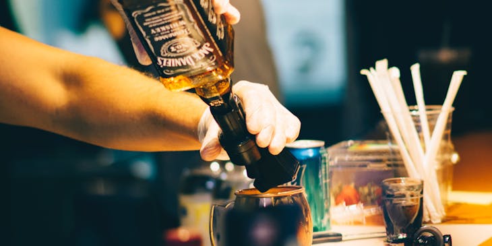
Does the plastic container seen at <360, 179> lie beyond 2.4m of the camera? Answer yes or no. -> No
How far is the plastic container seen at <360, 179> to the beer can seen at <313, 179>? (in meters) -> 0.08m
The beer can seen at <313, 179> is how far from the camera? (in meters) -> 1.17m
